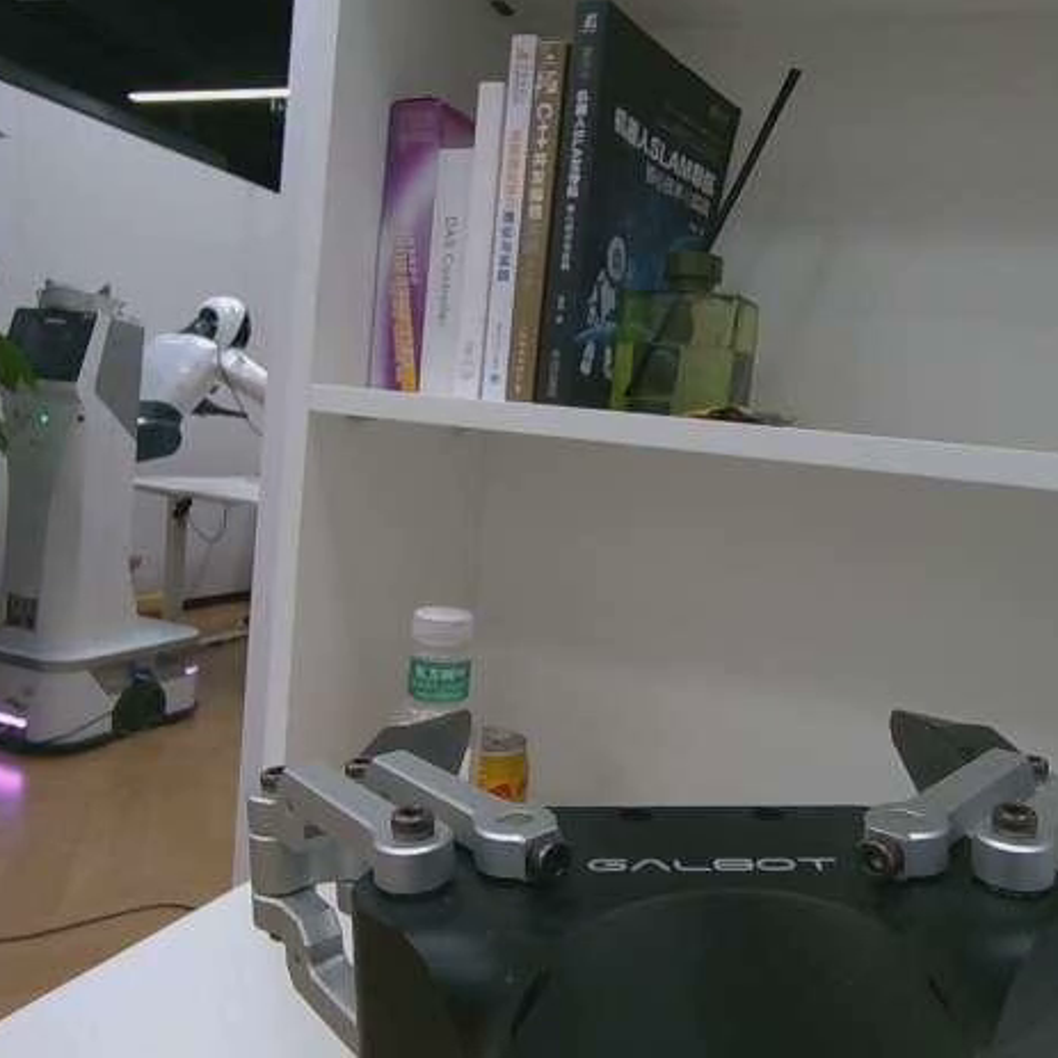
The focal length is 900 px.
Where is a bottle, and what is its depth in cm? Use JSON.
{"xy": [686, 339], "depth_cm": 61.7}
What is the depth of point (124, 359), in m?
2.64
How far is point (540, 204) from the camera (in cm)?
58.3
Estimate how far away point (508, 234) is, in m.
0.59
